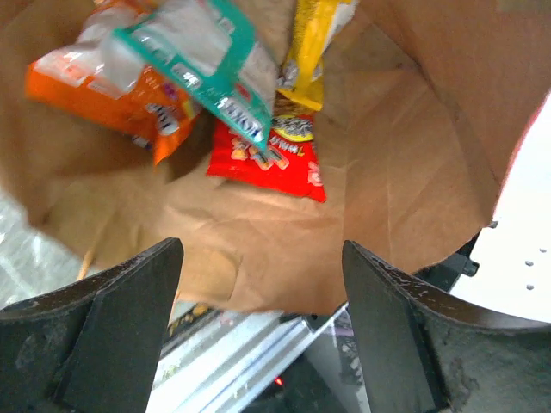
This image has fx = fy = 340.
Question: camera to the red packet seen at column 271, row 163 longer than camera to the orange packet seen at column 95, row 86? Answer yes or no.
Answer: Yes

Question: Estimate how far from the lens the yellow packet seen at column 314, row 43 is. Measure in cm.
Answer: 32.3

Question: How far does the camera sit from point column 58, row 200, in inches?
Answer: 8.8

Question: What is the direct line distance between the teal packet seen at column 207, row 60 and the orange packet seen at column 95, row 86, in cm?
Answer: 8.3

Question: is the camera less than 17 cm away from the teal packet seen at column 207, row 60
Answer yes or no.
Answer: No

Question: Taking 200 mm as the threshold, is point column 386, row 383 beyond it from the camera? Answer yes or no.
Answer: No

